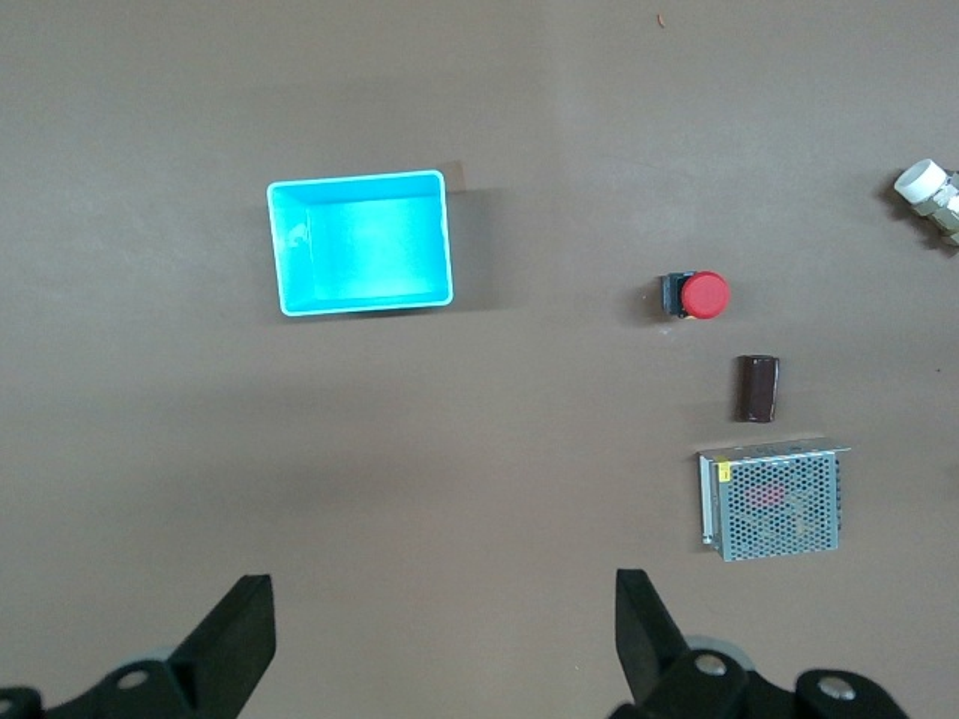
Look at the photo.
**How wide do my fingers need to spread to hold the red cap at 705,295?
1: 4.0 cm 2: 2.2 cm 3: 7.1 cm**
1

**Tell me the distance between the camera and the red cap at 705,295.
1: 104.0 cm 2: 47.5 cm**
2

